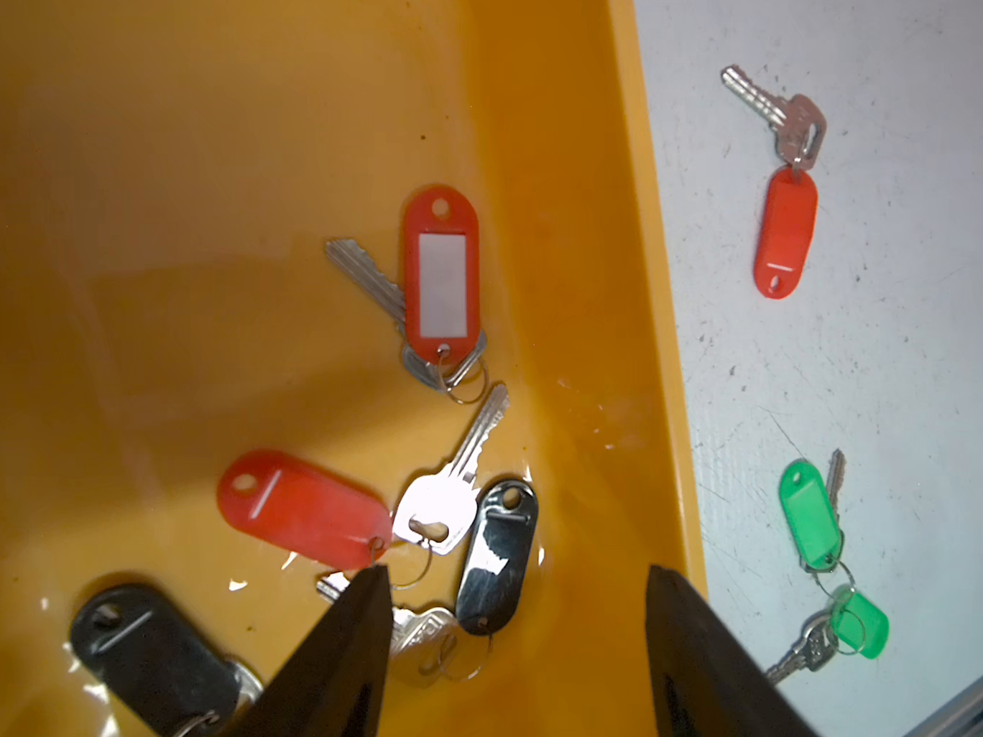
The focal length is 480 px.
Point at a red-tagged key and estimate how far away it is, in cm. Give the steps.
Position in the image: (279, 498)
Edges: (223, 476), (389, 544)
Span in the image = √((389 − 223)² + (544 − 476)²) = 179 px
Real span ≈ 5.0 cm
Distance = focal length × real span ÷ span in the image = 480 × 5.0 ÷ 179 = 13.4 cm
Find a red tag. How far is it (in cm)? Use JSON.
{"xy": [792, 196], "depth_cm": 19.1}
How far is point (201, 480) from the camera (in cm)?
13.1
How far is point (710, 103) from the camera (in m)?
0.18
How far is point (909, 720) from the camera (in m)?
0.26
